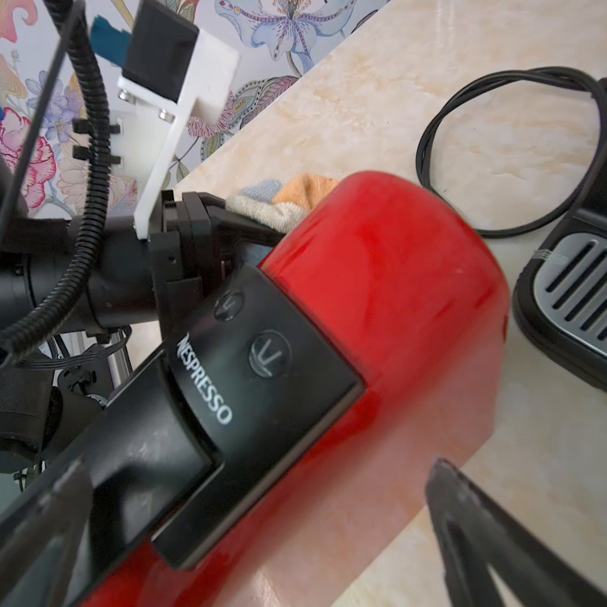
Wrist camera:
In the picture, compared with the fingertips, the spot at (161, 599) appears lower.
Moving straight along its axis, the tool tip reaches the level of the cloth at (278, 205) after 4.6in.
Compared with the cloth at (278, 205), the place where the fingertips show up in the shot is lower.
